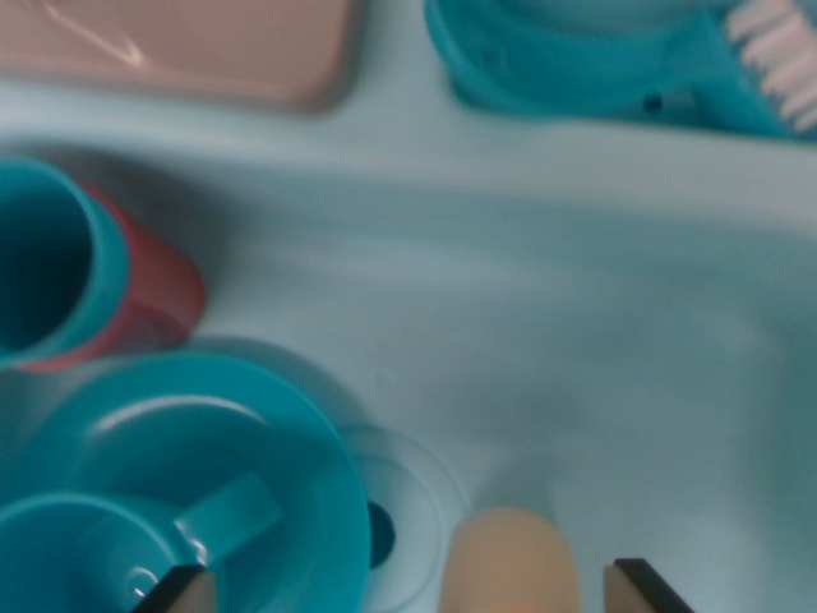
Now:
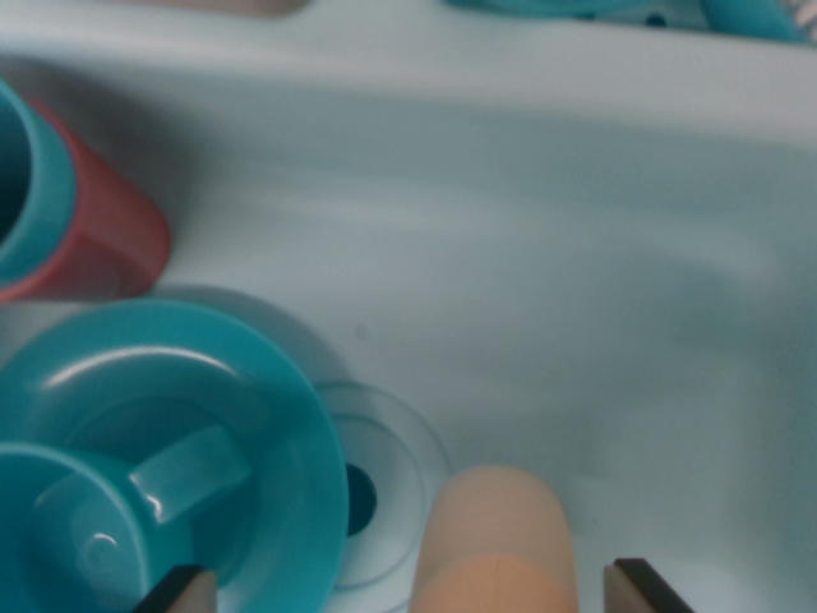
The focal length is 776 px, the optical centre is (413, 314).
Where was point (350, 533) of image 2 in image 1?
[372, 565]
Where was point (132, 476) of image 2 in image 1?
[176, 522]
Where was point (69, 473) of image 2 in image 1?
[112, 513]
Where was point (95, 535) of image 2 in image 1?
[134, 570]
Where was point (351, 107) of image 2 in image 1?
[376, 189]
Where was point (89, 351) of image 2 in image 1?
[130, 400]
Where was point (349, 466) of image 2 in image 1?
[370, 504]
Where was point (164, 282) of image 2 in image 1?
[198, 334]
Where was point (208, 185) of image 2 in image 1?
[238, 245]
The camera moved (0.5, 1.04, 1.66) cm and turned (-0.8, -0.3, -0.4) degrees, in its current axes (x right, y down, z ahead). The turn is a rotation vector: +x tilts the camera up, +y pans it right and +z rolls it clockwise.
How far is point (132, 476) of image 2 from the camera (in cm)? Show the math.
Same point in image 1: (176, 522)
Lens distortion: small
Corrected for the turn = (176, 522) rotated by (0.8, 0.3, 0.4) degrees = (180, 508)
Parallax in x = 180 − 132 = 48 px
Pixels from centre = 180 − 413 = -233 px
Depth = (focal length × move right − pixels from centre × move ahead) ÷ parallax = (776 × 0.5 − (-233) × 1.66) ÷ 48 = (388 − (-386.78)) ÷ 48 = 774.78 ÷ 48 = 16.1 cm
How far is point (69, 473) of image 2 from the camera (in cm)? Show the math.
Same point in image 1: (112, 513)
Lens distortion: small
Corrected for the turn = (112, 513) rotated by (0.8, 0.3, 0.4) degrees = (116, 499)
Parallax in x = 116 − 69 = 47 px
Pixels from centre = 116 − 413 = -297 px
Depth = (focal length × move right − pixels from centre × move ahead) ÷ parallax = (776 × 0.5 − (-297) × 1.66) ÷ 47 = (388 − (-493.02)) ÷ 47 = 881.02 ÷ 47 = 18.7 cm
